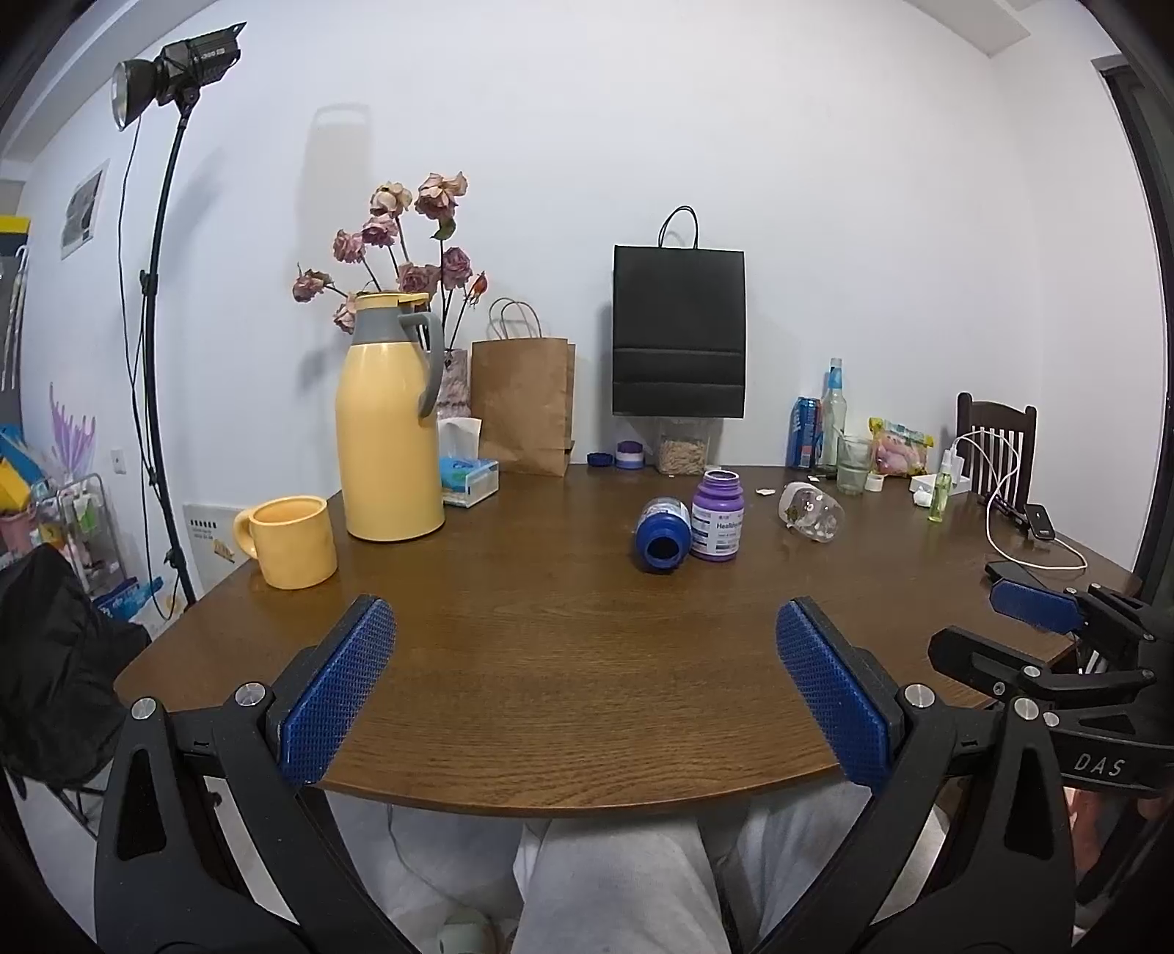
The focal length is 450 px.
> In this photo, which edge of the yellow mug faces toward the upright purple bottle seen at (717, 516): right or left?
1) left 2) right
2)
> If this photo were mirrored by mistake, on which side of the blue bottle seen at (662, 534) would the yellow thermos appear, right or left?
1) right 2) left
1)
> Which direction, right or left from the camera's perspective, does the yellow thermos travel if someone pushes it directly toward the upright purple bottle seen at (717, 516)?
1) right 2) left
1)
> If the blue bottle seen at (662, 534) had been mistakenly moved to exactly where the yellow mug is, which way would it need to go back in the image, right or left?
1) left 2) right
2)
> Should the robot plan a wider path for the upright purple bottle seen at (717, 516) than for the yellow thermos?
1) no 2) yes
1)
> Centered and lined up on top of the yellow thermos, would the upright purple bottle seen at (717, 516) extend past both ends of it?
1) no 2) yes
1)
